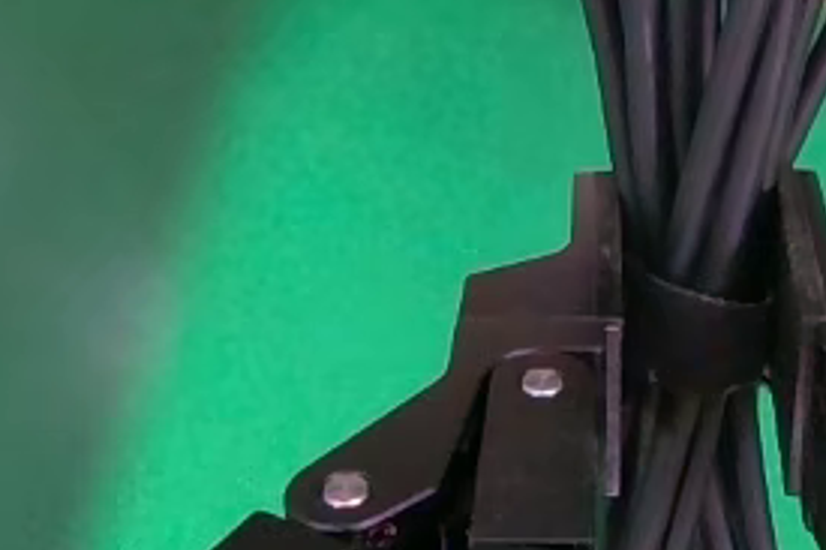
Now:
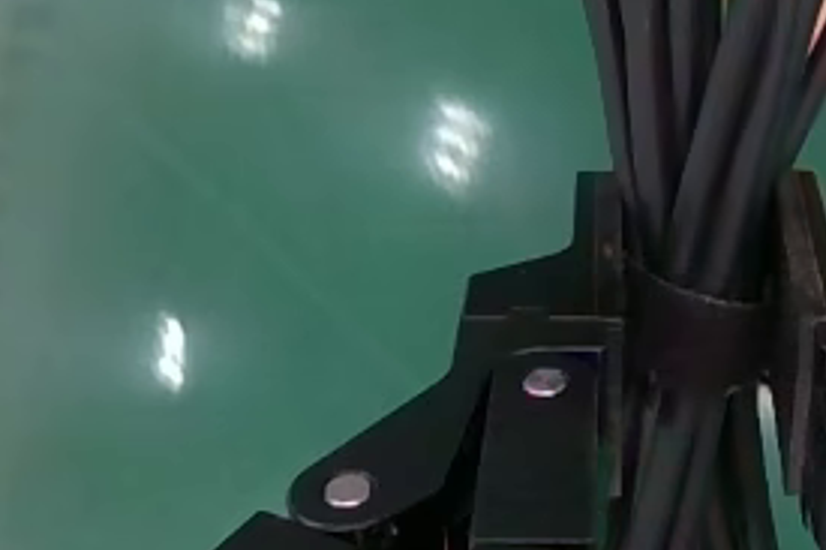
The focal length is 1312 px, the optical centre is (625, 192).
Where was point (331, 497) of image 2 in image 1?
on the gripper
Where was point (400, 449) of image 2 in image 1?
on the gripper
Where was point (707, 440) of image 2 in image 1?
on the gripper
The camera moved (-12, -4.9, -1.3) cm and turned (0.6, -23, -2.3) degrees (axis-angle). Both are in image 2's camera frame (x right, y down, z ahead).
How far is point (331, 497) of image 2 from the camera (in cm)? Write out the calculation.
Match in image 1: it moves with the camera, so can't triangulate
Depth by eye ~ 10.8 cm
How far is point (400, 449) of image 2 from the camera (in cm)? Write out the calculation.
Match in image 1: it moves with the camera, so can't triangulate
Depth by eye ~ 11.5 cm
